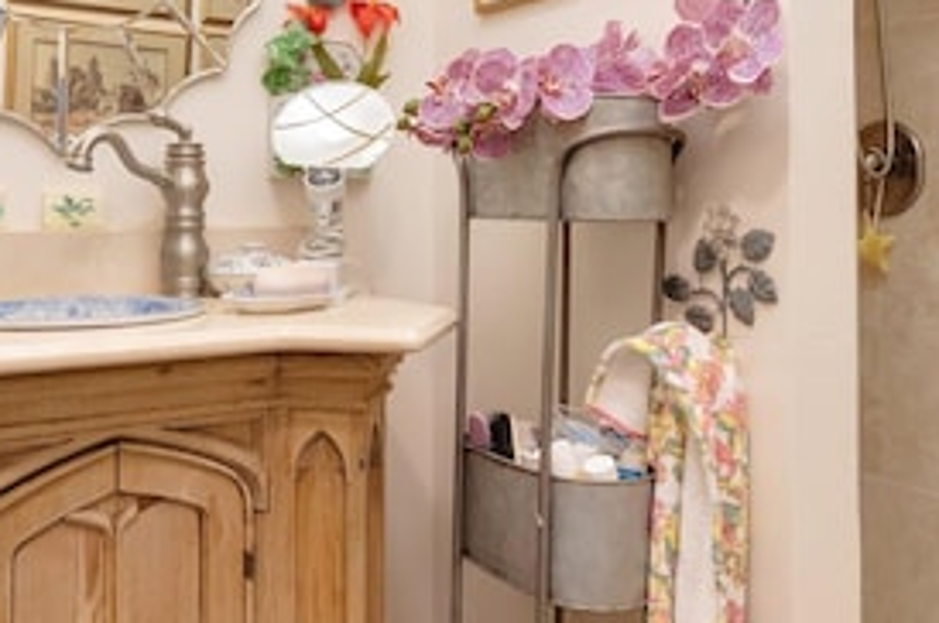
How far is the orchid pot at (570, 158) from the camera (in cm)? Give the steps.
Opposite edges: (457, 161), (677, 164)
Real span: about 27.4 cm
Span in the image = sqrt((677 - 457)^2 + (164 - 161)^2) = 220 px
Focal length: about 950 px
Distance from the camera = focal length * real span / span in the image = 950 * 27.4 / 220 = 118.3 cm
